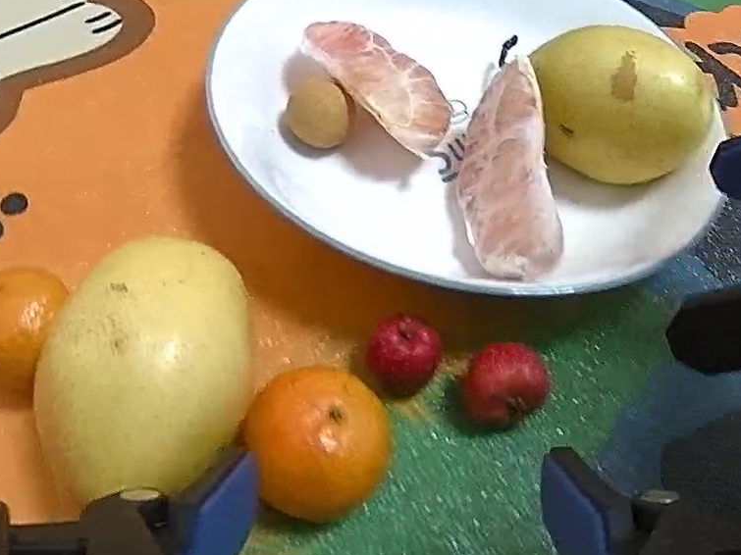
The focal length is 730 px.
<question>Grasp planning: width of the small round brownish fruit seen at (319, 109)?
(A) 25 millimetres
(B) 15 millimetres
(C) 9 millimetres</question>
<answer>A</answer>
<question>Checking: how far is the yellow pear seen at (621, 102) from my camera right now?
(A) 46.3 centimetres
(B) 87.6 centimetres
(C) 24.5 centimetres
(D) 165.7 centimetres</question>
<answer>C</answer>
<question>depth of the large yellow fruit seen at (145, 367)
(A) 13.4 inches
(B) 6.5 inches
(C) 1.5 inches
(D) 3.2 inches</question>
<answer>B</answer>
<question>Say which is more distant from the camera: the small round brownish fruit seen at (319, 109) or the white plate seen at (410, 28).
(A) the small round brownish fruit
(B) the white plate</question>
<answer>B</answer>
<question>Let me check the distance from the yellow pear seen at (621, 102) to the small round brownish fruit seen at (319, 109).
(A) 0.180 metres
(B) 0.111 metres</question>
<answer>B</answer>
